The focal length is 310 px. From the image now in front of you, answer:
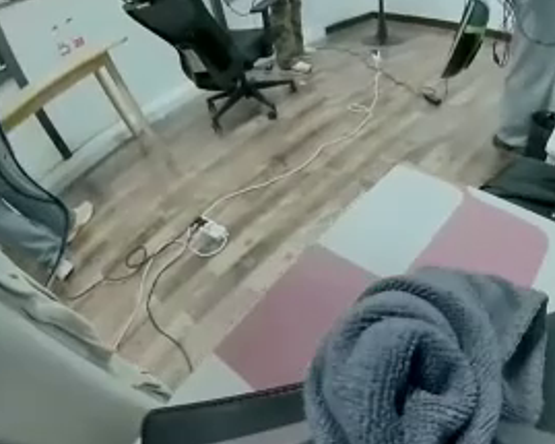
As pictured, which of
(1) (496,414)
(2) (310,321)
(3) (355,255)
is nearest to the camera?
(1) (496,414)

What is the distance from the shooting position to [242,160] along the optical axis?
5.886 ft

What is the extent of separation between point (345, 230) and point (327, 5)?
376.8 centimetres

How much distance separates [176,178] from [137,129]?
2.878 ft

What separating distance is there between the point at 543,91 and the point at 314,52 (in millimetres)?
2209

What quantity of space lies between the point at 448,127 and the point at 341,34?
87.31 inches

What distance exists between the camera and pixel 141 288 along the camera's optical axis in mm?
1362

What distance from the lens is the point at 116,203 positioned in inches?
75.01

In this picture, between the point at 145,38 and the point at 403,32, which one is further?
the point at 403,32

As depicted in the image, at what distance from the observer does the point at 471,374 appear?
0.212 ft

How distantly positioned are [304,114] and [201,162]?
2.244 ft

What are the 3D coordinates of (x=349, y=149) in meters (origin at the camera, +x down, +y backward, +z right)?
(-0.382, -1.599, 0.358)

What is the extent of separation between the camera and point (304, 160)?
64.37 inches

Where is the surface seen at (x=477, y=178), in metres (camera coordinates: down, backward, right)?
(-0.223, -1.214, 0.884)

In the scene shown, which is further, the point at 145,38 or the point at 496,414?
the point at 145,38

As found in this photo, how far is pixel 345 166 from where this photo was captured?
4.971 ft

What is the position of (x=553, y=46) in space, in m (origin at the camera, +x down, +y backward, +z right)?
(-0.819, -0.895, 1.078)

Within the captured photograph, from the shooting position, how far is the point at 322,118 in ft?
6.216

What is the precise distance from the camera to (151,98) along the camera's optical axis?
265.7 cm

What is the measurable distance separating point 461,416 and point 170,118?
276.0 centimetres

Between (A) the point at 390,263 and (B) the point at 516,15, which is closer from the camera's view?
(A) the point at 390,263

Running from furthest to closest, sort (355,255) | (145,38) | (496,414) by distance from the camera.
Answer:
(145,38) > (355,255) > (496,414)

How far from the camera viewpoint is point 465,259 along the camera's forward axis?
0.151 m
